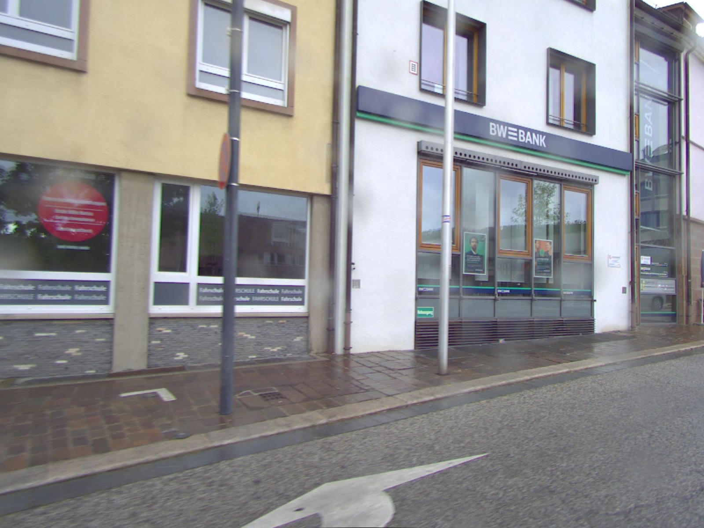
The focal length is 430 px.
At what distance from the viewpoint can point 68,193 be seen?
6.55m

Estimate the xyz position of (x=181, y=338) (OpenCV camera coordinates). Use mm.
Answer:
(-2730, 1144, 7035)

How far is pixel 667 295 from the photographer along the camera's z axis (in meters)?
13.5

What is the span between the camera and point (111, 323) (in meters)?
6.57

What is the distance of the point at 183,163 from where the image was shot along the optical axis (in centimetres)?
697

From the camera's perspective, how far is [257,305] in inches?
300

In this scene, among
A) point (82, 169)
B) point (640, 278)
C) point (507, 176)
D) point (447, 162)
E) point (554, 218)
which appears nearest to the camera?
point (447, 162)

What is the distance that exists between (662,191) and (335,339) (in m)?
12.4

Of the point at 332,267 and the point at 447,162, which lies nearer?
the point at 447,162

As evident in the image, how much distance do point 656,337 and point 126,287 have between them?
34.2 ft

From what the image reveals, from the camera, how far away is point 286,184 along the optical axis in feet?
25.3

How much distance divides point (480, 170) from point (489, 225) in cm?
129

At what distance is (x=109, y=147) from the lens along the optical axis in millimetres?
6528

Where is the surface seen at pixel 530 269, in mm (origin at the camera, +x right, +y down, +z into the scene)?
(4185, 128, 9970)

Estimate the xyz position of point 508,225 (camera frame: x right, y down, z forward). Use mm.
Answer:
(3720, -889, 10173)

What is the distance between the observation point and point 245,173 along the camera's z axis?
7405mm

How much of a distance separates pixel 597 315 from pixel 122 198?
35.1 feet

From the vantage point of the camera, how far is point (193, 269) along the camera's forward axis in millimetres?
7291

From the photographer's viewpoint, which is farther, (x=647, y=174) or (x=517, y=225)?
(x=647, y=174)

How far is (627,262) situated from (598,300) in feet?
4.80

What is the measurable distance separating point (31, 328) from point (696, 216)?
724 inches

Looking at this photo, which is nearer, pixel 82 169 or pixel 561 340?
pixel 82 169

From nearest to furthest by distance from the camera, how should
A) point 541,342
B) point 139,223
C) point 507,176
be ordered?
point 139,223, point 541,342, point 507,176
